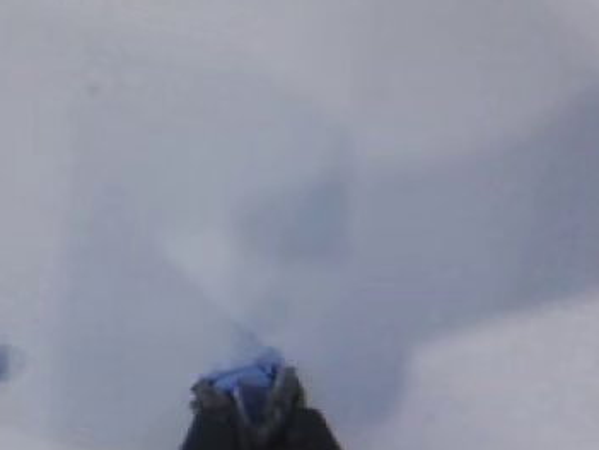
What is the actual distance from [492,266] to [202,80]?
0.154 ft

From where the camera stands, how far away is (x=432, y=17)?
10.6cm

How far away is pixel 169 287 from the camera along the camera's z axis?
117 mm

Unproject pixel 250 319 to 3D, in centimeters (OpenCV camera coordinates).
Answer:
(-0.7, 1.4, 11.9)

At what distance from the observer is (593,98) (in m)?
0.109

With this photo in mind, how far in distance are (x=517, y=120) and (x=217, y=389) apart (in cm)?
5.5

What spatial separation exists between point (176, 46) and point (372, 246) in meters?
0.037

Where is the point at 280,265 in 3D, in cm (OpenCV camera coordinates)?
(-0.3, 0.6, 11.6)

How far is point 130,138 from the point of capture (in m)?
0.110

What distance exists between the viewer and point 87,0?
0.343ft

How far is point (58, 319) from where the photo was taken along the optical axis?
11.9 cm

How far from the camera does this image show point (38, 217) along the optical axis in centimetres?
11.4

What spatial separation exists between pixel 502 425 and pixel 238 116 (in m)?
0.060

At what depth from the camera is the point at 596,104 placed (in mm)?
110

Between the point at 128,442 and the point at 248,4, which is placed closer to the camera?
the point at 248,4

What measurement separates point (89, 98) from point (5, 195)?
0.060 feet

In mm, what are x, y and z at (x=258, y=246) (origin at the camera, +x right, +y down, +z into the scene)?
(-6, 3, 115)

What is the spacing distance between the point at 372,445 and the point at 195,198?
0.047m

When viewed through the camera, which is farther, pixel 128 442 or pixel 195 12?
pixel 128 442

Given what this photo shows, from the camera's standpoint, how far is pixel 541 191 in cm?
11.3
